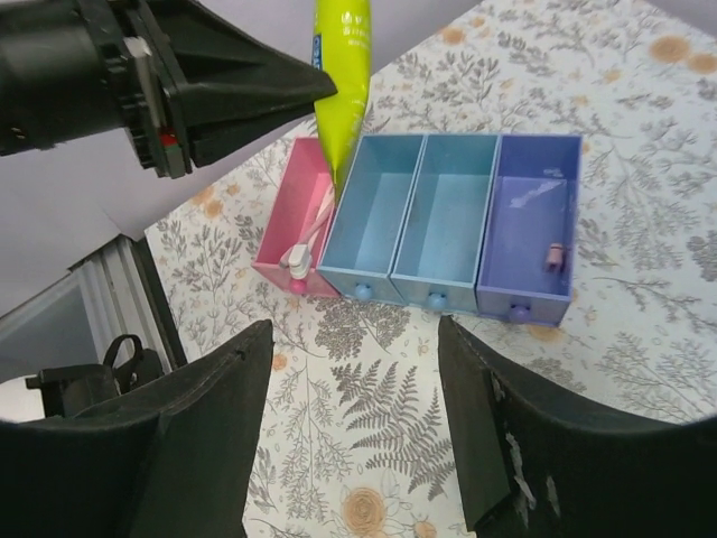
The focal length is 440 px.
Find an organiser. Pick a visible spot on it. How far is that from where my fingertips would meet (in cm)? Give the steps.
Where the fingertips would meet: pixel (354, 330), depth ~ 14.9 cm
Organiser: pixel (439, 219), depth ~ 48.9 cm
Forward = object depth - fingertip depth = 48.9 - 14.9 = 34.0 cm
Right of the fingertips ~ 9.1 cm
Down from the fingertips ~ -8.0 cm
Distance = sqrt(forward**2 + right**2 + down**2) = sqrt(34.0**2 + 9.1**2 + (-8.0)**2) = 36.1 cm
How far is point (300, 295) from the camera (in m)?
0.510
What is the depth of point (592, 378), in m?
0.387
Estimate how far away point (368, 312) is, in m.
0.477
